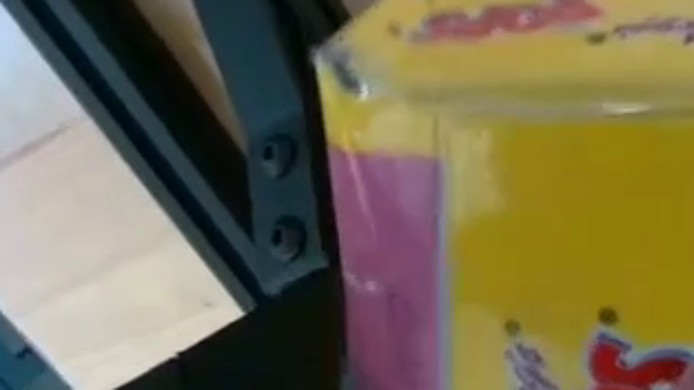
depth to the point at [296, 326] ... 8.6 centimetres
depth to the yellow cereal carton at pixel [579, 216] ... 5.6 centimetres
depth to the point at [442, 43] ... 6.3 centimetres
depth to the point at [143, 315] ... 27.2 centimetres
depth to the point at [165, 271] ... 25.7 centimetres
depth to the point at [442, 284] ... 6.4 centimetres
